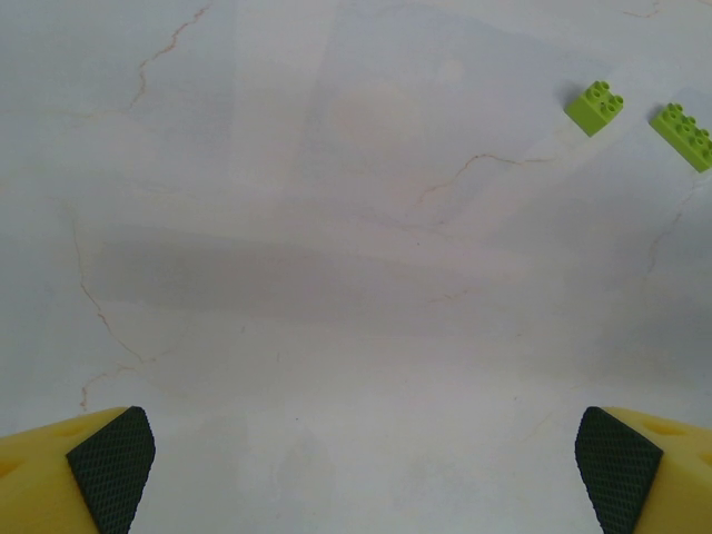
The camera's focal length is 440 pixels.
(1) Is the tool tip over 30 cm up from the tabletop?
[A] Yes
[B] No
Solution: B
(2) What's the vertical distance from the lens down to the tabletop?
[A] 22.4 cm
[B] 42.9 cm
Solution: A
